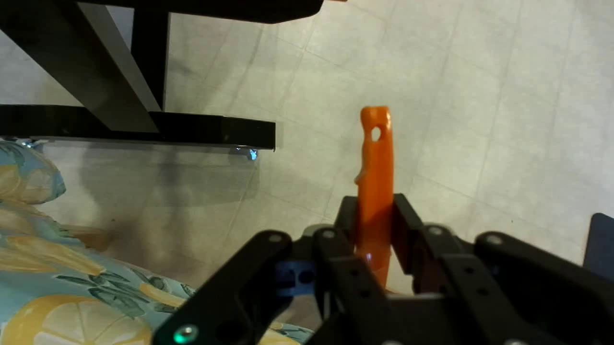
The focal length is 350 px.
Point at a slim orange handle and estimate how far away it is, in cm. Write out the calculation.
Location: (376, 176)
Edge pixels: (358, 196), (393, 196)
Size in the image = 393 - 358 = 35 px
Real size ≈ 1.6 cm
Depth = focal length * real size / size in the image = 350 * 1.6 / 35 = 16.0 cm
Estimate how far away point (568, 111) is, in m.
1.290
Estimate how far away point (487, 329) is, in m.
0.074
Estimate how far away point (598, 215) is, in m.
1.223
